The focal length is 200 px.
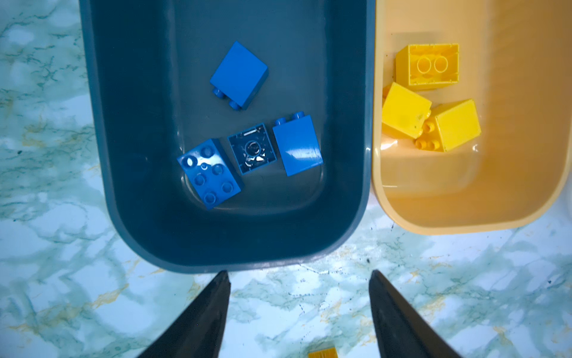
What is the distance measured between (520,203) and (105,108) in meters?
0.31

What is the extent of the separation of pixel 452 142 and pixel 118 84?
9.93 inches

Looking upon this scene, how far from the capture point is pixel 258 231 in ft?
0.56

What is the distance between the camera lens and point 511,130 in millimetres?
188

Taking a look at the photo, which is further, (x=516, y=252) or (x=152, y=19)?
(x=516, y=252)

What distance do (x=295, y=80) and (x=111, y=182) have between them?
15.1 cm

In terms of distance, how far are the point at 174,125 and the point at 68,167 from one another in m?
0.10

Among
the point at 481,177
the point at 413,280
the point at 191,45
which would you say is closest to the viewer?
the point at 191,45

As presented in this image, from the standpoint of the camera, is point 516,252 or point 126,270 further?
point 516,252

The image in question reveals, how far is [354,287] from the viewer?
22.0 cm

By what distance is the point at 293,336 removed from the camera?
0.713 feet

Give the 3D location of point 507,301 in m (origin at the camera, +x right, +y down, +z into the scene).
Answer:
(0.259, 0.157, 0.247)

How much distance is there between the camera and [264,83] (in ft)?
0.60

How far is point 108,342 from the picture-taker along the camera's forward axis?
0.19 m

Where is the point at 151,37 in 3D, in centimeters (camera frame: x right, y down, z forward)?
(-11.2, -9.2, 15.2)

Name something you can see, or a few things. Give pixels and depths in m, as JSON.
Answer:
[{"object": "teal tub", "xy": [130, 155], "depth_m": 0.130}]

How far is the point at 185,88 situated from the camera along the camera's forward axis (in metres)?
0.17

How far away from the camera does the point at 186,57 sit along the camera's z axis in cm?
17.2
